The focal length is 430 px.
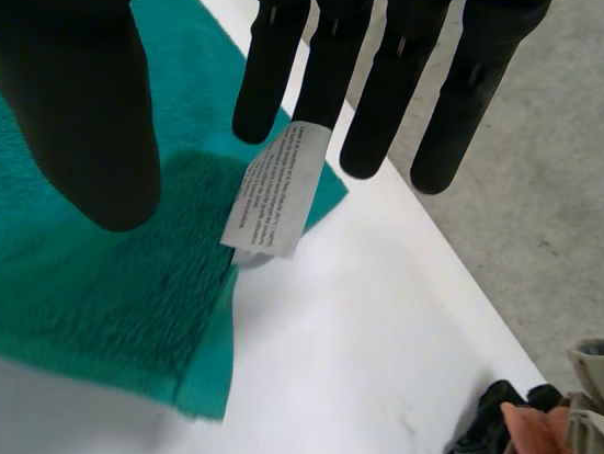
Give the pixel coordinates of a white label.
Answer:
(277, 190)

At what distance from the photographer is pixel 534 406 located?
1.288ft

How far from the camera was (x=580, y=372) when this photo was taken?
1.045 ft

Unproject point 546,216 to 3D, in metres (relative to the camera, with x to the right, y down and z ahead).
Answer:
(0.327, -0.014, 0.593)

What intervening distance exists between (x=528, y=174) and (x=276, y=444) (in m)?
0.523

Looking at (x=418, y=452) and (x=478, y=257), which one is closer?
(x=418, y=452)

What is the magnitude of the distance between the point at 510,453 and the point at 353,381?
4.50 inches

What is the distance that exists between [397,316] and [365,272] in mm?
48

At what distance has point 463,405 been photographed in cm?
39.1

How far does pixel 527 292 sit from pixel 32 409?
62.4cm

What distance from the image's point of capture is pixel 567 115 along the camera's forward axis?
0.560 metres

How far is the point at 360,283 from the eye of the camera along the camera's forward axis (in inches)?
14.89

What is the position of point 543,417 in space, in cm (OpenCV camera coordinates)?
(18.0, 14.2, 33.3)

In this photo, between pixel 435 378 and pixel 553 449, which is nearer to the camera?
pixel 553 449

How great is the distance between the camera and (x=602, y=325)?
22.99 inches

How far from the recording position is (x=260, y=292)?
0.921ft

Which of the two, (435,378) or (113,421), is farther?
(435,378)

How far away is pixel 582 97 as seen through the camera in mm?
548
